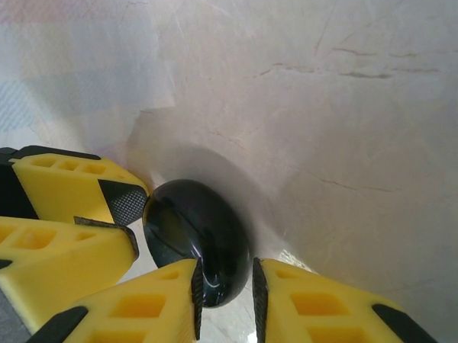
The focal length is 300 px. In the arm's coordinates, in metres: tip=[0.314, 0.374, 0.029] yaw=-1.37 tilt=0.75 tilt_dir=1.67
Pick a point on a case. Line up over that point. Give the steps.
Case: pixel (199, 232)
Where the gripper would land: (233, 269)
Offset right in the picture ≈ -0.011 m
Offset up in the picture ≈ 0.010 m
Picture right, in the arm's axes = (cos(yaw), sin(yaw)) = (cos(-1.37), sin(-1.37)) = (0.199, -0.980)
Picture up, in the arm's axes = (-sin(yaw), cos(yaw)) = (0.980, 0.199)
Move = offset right × picture right + offset up × picture up = -0.011 × (0.199, -0.980) + 0.010 × (0.980, 0.199) = (0.008, 0.013) m
Goal = tip + move = (0.314, 0.374) + (0.008, 0.013) = (0.322, 0.387) m
Length of the move = √(0.008² + 0.013²) = 0.015 m
Lined up to begin with (within 0.02 m)? 0.015 < 0.02, so yes
